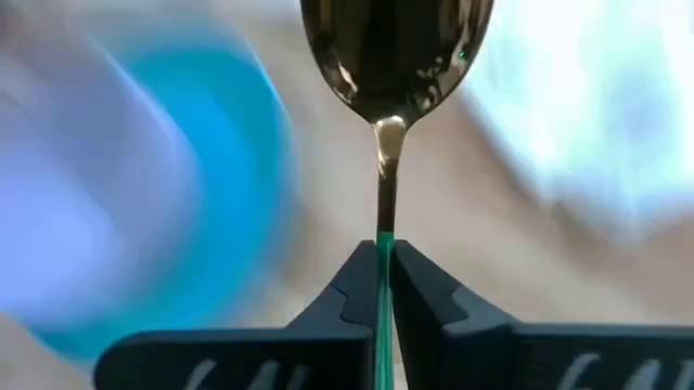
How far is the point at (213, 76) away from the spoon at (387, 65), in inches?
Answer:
9.0
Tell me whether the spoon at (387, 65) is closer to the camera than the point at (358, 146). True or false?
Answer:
True
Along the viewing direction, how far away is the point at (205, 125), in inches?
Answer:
11.0
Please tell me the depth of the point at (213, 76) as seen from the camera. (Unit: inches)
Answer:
10.9
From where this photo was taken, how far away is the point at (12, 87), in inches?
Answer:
14.6
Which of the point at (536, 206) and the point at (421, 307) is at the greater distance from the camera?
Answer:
point at (536, 206)
